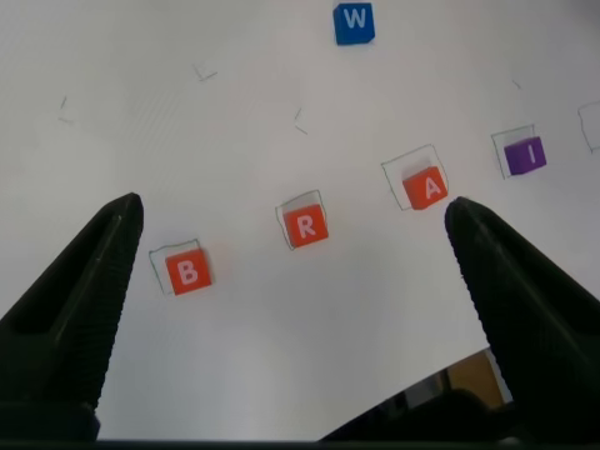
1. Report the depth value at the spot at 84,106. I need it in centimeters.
approximately 29.0 cm
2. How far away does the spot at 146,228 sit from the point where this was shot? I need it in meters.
approximately 0.308 m
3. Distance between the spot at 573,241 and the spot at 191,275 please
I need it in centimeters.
approximately 39.3 cm
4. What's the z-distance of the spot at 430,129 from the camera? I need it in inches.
approximately 15.2 in
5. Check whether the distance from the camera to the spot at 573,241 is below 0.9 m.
yep
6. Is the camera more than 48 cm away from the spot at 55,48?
nope
